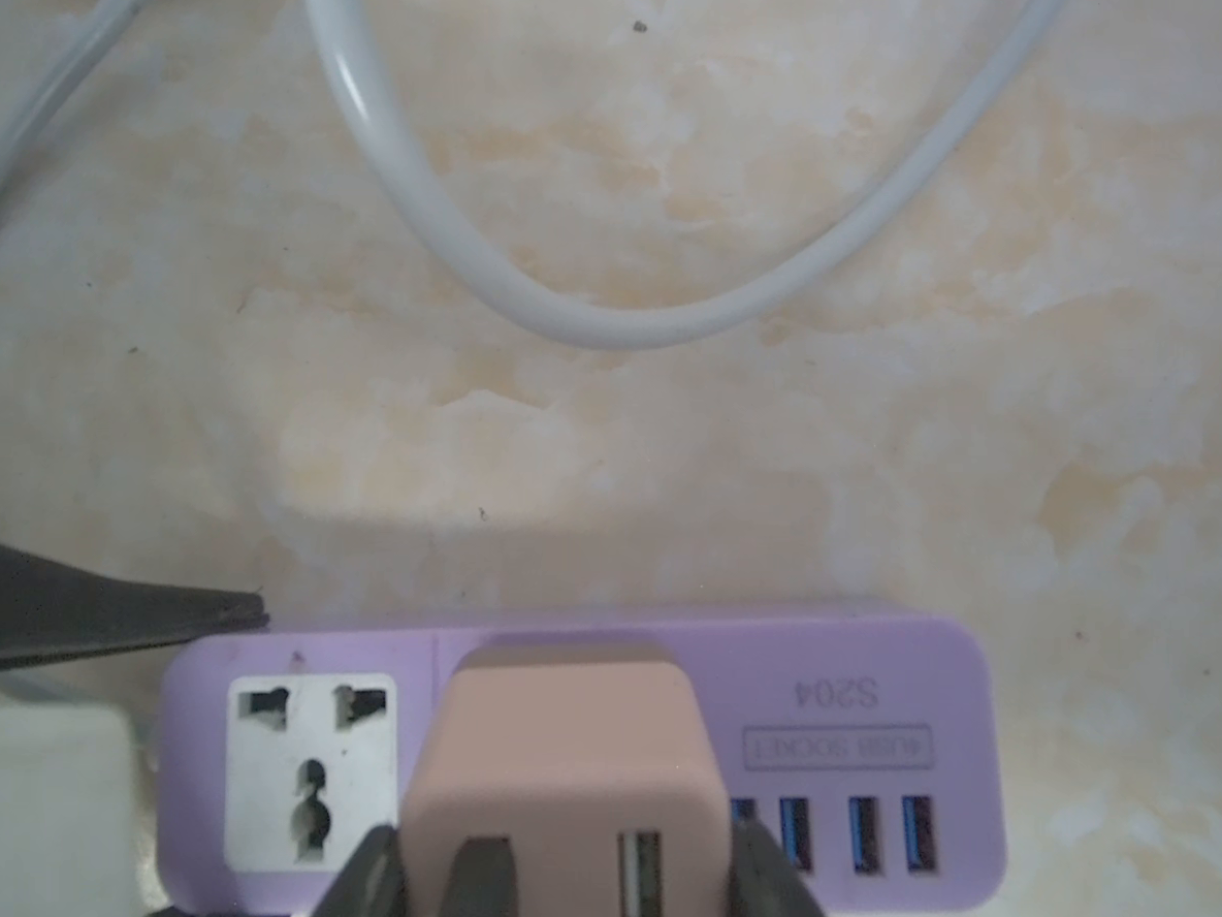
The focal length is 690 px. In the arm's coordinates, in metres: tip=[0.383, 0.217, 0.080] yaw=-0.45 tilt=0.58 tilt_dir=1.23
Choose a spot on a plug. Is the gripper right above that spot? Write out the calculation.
Plug: pixel (565, 761)
Going straight down, the gripper lands at: (570, 823)
Gap right in the image ~ 0.000 m
Gap up in the image ~ 0.011 m
Image right, in the arm's axes = (cos(yaw), sin(yaw)) = (cos(-0.45), sin(-0.45)) = (0.900, -0.435)
Image up, in the arm's axes = (-sin(yaw), cos(yaw)) = (0.435, 0.900)
Move = gap right * image right + gap up * image up = 0.000 * (0.900, -0.435) + 0.011 * (0.435, 0.900) = (0.005, 0.010) m
Goal = tip + move = (0.383, 0.217) + (0.005, 0.010) = (0.388, 0.227) m
Distance to move = sqrt(0.005**2 + 0.010**2) = 0.011 m
Lined up (within 0.02 m)? 0.011 < 0.02, so yes
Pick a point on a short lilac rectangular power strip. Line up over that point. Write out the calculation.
Short lilac rectangular power strip: pixel (846, 704)
Going straight down, the gripper lands at: (570, 823)
Gap right in the image ~ 0.047 m
Gap up in the image ~ 0.009 m
Image right, in the arm's axes = (cos(yaw), sin(yaw)) = (cos(-0.45), sin(-0.45)) = (0.900, -0.435)
Image up, in the arm's axes = (-sin(yaw), cos(yaw)) = (0.435, 0.900)
Move = gap right * image right + gap up * image up = 0.047 * (0.900, -0.435) + 0.009 * (0.435, 0.900) = (0.046, -0.012) m
Goal = tip + move = (0.383, 0.217) + (0.046, -0.012) = (0.429, 0.205) m
Distance to move = sqrt(0.046**2 + (-0.012)**2) = 0.048 m
Lined up already (within 0.02 m)? 0.048 >= 0.02, so no
